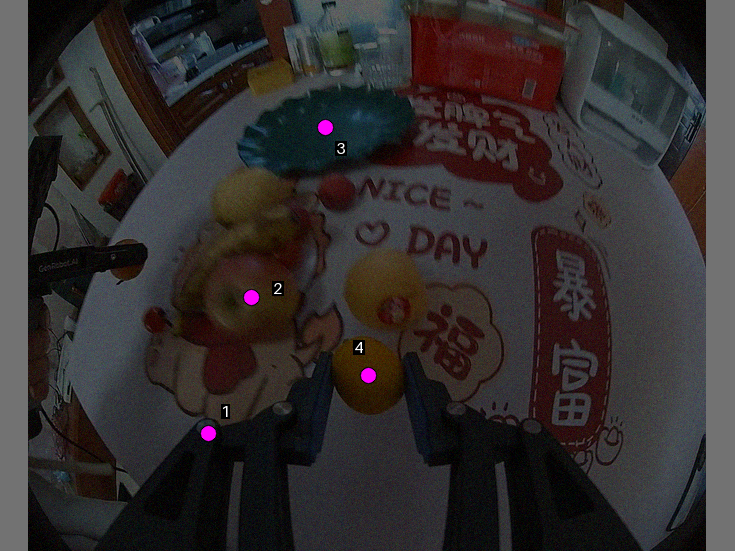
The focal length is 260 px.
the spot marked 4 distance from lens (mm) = 104
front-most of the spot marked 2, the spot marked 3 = spot marked 2
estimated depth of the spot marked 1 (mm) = 61
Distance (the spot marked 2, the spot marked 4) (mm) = 90
